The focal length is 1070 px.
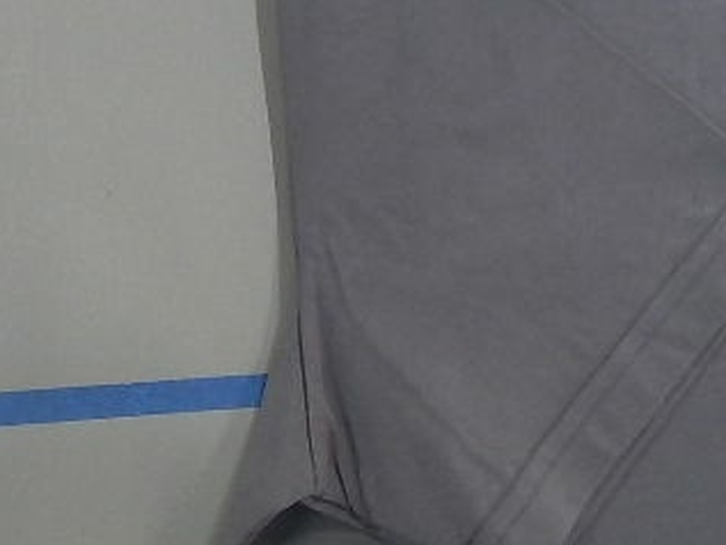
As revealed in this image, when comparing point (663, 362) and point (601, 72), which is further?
point (601, 72)

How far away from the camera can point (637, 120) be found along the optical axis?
36.0 cm

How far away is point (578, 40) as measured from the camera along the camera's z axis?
368mm

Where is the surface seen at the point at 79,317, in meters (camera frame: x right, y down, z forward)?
(-0.085, 0.014, 0.323)

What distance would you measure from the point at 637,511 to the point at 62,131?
0.701ft

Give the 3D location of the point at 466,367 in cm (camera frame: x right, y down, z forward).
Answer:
(3.2, 2.9, 32.6)

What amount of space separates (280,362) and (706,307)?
5.40 inches

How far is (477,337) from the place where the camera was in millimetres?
329

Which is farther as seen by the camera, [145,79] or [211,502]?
[145,79]

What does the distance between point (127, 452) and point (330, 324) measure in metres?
0.071

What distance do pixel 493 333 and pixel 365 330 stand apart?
40mm

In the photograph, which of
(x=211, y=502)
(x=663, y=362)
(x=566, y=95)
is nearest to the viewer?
(x=211, y=502)

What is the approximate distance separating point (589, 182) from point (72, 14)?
17.8cm

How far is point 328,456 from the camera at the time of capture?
1.023 ft

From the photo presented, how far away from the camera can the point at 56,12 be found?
0.355 m

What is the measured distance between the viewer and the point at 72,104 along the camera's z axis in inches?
13.60

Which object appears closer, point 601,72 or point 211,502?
point 211,502

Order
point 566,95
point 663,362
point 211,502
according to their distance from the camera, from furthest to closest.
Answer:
point 566,95 > point 663,362 > point 211,502

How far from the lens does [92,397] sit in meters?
0.316

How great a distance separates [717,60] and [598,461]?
0.150 meters

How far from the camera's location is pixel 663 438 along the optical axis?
1.063ft

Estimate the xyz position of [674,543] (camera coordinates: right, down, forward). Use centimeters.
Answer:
(9.3, 8.1, 31.4)

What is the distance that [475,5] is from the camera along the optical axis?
0.369 metres
